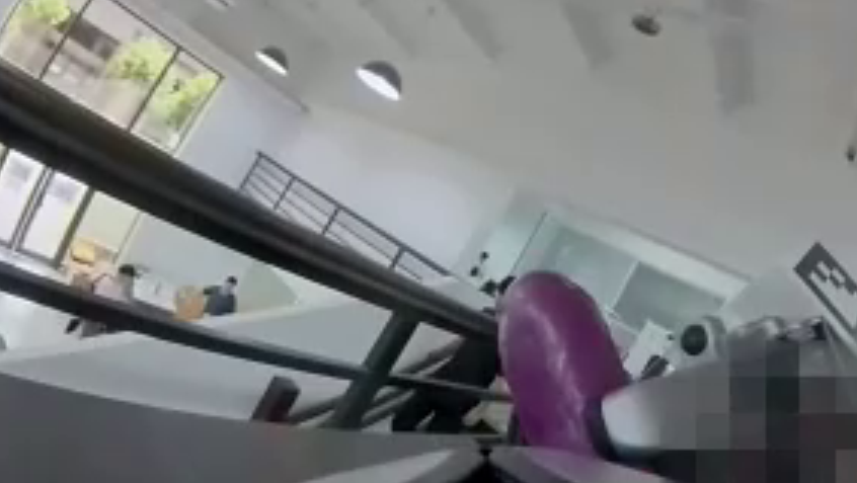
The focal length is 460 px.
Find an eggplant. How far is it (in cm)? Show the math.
Position in the image: (554, 356)
Edge pixels: (502, 363), (621, 363)
Span in pixels = 621 − 502 = 119 px
True span ≈ 5.1 cm
Depth = focal length × true span ÷ span in pixels = 460 × 5.1 ÷ 119 = 19.7 cm
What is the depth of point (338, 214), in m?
5.699
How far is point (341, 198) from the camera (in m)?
5.800
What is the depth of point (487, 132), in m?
5.031
